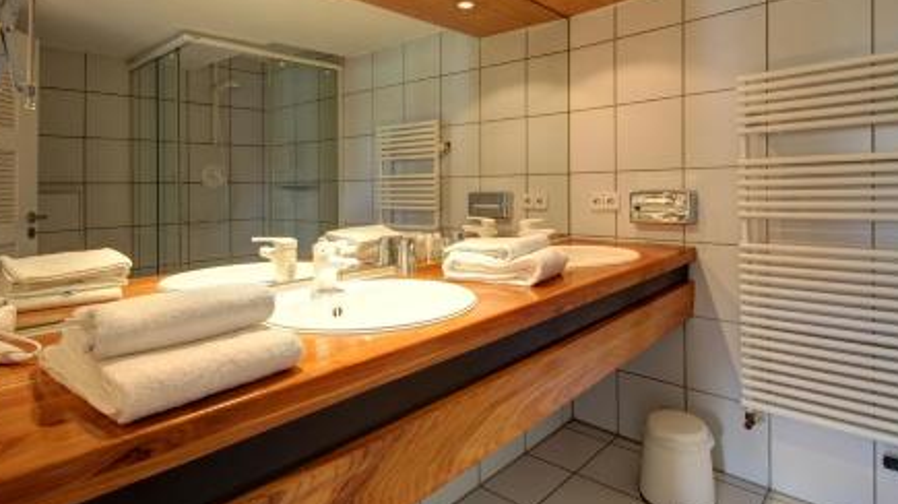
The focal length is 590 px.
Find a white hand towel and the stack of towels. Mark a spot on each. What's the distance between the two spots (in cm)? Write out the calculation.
White hand towel: at (170, 370), depth ≈ 63.5 cm
Stack of towels: at (170, 350), depth ≈ 68.2 cm
Gap in the image plane ≈ 2.5 cm
Depth gap = 68.2 - 63.5 = 4.7 cm
Distance = √(gap in the image plane² + depth gap²) = √(2.5² + 4.7²) = 5.3 cm
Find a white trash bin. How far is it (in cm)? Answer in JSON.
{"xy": [678, 467], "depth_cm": 150.4}
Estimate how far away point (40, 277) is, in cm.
90.9
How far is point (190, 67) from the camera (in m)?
1.087
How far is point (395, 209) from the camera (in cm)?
146.1
